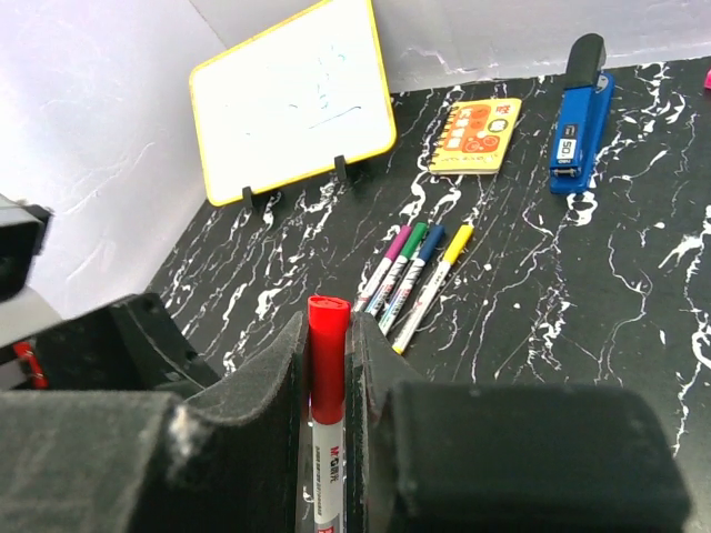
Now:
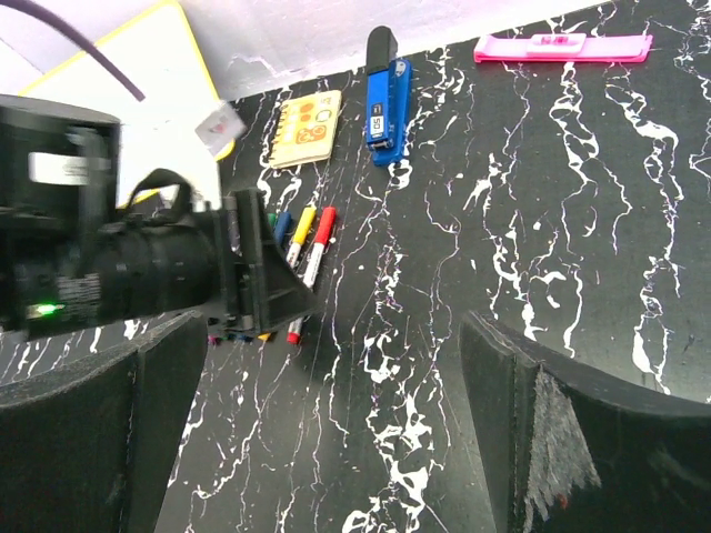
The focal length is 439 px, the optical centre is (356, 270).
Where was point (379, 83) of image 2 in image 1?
[578, 101]
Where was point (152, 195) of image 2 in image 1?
[303, 179]
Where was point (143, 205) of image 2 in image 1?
[293, 187]
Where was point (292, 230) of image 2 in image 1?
[443, 245]
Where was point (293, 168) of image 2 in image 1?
[454, 177]
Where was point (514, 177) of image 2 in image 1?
out of view
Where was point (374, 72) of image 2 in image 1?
[574, 87]
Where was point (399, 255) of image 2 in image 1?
[565, 303]
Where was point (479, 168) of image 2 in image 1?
[689, 220]
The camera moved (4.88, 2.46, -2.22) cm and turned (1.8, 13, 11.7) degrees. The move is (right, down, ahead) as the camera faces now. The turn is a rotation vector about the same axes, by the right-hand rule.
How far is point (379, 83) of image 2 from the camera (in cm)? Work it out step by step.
In image 1: (578, 101)
Lens distortion: small
Without the rotation = (578, 101) rotated by (-1.8, -13, -11.7) degrees = (430, 100)
Parallax in x = 430 - 379 = 51 px
Pixels from centre = 430 - 356 = 74 px
Depth = (focal length × move right - pixels from centre × move ahead) / parallax = (439 × 4.88 - 74 × (-2.22)) / 51 = (2142.32 - (-164.28)) / 51 = 2306.6 / 51 = 45.2 cm
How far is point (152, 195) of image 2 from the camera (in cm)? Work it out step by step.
In image 1: (303, 179)
Lens distortion: small
Without the rotation = (303, 179) rotated by (-1.8, -13, -11.7) degrees = (181, 212)
Parallax in x = 181 - 152 = 29 px
Pixels from centre = 181 - 356 = -175 px
Depth = (focal length × move right - pixels from centre × move ahead) / parallax = (439 × 4.88 - (-175) × (-2.22)) / 29 = (2142.32 - 388.5) / 29 = 1753.82 / 29 = 60.5 cm
